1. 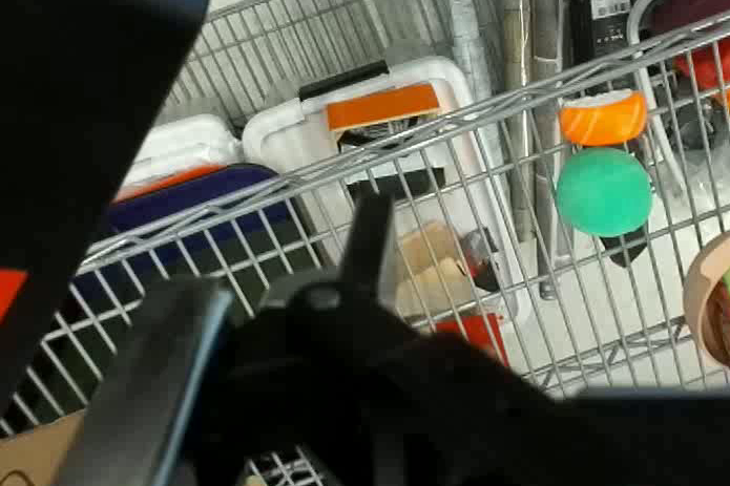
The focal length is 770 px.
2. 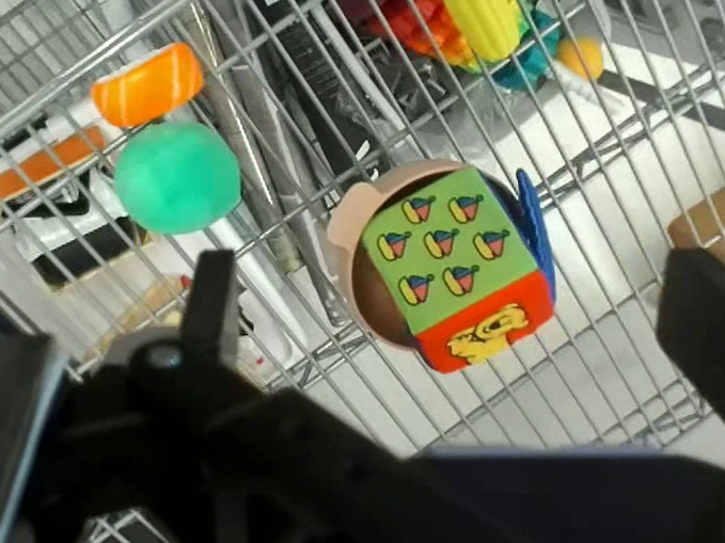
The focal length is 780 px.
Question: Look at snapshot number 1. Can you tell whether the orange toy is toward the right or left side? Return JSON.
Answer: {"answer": "right"}

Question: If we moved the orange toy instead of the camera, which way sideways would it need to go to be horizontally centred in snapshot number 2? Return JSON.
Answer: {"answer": "right"}

